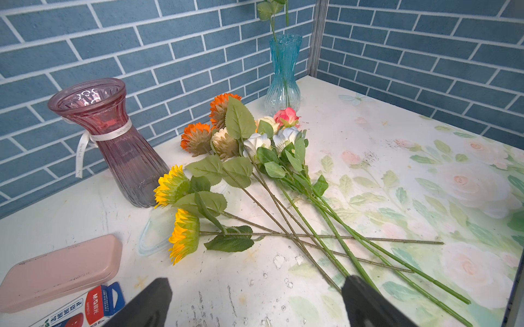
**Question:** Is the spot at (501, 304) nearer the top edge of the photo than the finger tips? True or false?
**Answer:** False.

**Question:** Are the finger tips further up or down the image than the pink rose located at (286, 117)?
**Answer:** The finger tips are further down in the image.

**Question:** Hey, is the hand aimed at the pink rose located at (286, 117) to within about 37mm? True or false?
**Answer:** false

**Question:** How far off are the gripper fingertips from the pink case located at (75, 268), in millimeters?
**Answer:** Something like 358mm.

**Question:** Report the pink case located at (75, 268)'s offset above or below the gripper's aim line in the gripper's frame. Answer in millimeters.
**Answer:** It's 166mm down in the gripper's frame.

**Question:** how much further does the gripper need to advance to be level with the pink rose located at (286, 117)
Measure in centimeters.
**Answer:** 43.6cm in the pointing direction.

